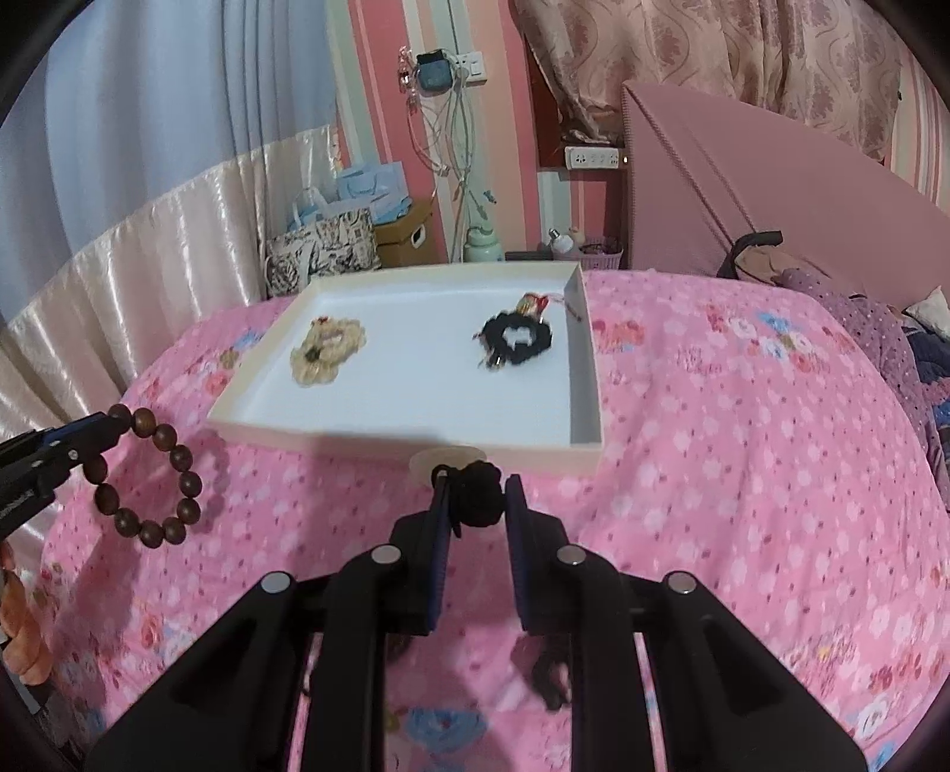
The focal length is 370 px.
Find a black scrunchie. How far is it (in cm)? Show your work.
Position in the image: (493, 333)
Opposite edges: (486, 344), (549, 328)
Span in pixels = √((549 - 486)² + (344 - 328)²) = 65 px
Real span ≈ 6.0 cm
Distance from the camera = focal length · real span / span in pixels = 370 · 6.0 / 65 = 34.2 cm
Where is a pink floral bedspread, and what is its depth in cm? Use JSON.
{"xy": [763, 465], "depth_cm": 20.1}
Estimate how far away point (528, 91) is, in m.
0.710
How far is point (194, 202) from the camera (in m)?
0.424
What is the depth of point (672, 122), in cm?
62.9
